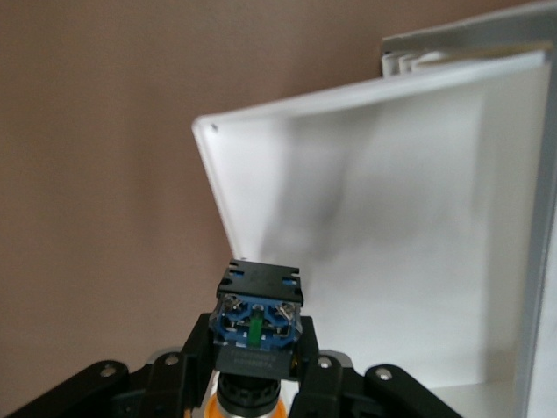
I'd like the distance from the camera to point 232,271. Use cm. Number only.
14.6
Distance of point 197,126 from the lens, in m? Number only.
0.194
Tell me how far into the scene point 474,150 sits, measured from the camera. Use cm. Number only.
20.4
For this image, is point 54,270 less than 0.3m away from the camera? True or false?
False.
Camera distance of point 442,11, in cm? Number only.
34.9
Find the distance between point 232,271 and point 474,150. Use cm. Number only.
16.2
